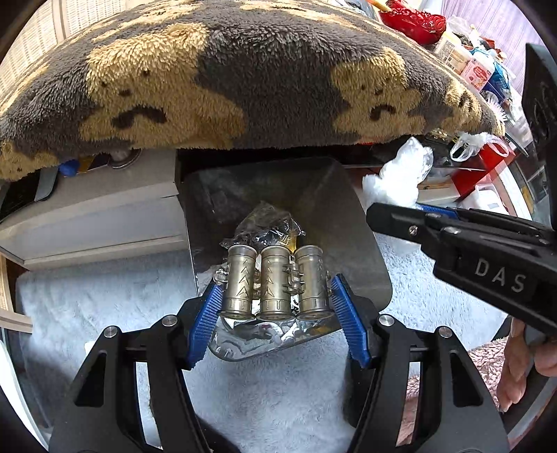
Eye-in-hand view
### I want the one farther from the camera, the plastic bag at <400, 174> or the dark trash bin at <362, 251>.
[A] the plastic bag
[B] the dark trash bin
B

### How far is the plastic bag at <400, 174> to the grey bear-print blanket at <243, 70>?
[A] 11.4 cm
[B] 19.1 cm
A

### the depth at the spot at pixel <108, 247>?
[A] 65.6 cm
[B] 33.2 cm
B

